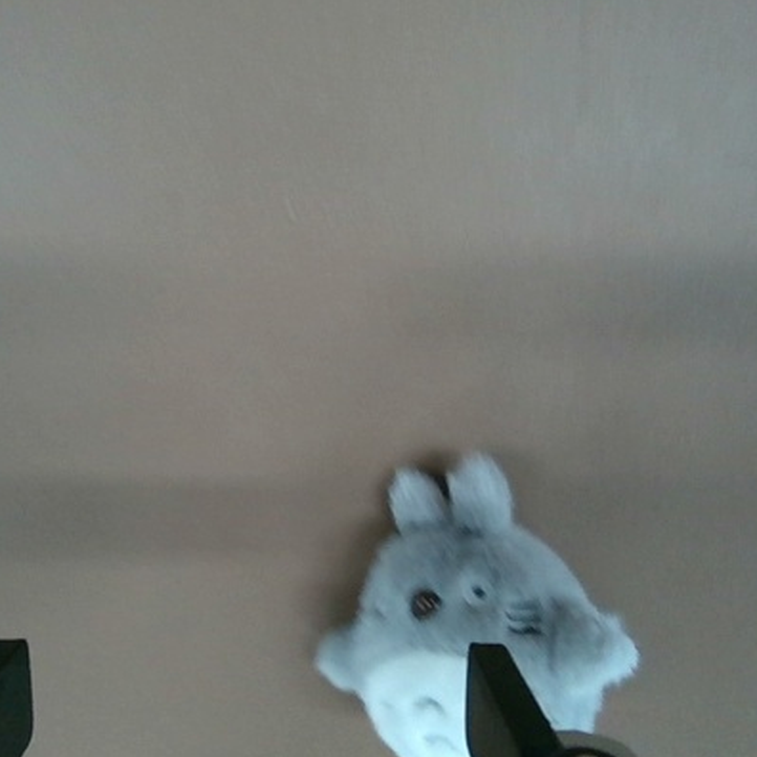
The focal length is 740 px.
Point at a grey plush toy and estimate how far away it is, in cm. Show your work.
Position in the image: (465, 578)
Opposite edges: (365, 703), (553, 555)
Size in the image = √((553 - 365)² + (703 - 555)²) = 239 px
Physical size ≈ 8.2 cm
Distance = focal length × physical size / size in the image = 740 × 8.2 / 239 = 25.4 cm
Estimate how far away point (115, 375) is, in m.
0.271
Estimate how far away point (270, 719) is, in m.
0.308
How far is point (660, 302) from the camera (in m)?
0.262
